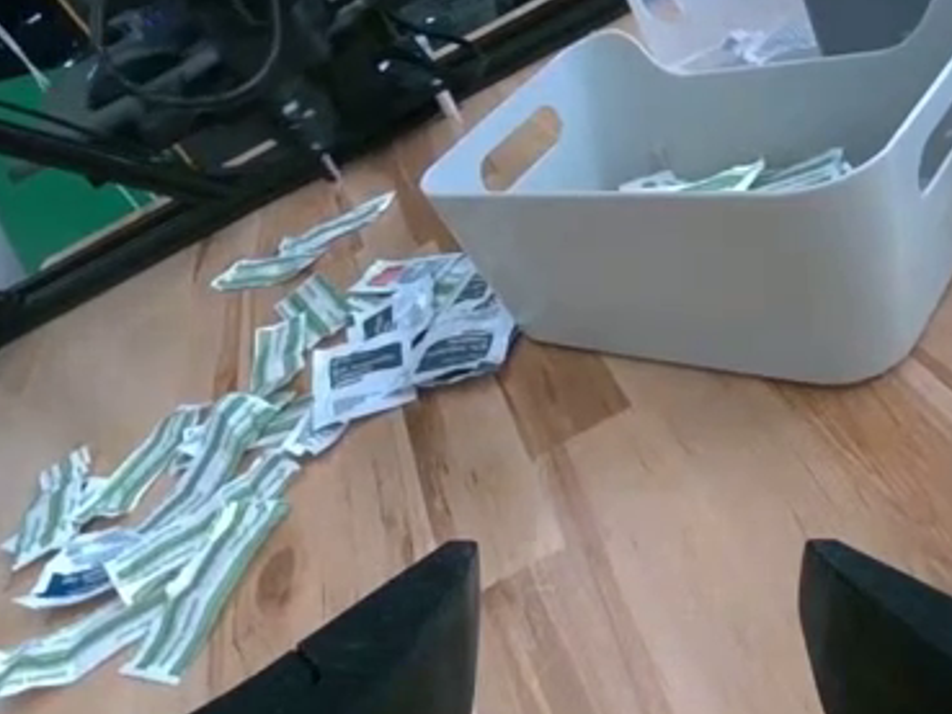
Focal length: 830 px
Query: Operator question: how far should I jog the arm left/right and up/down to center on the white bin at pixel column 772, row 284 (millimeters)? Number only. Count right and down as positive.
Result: [52, -8]
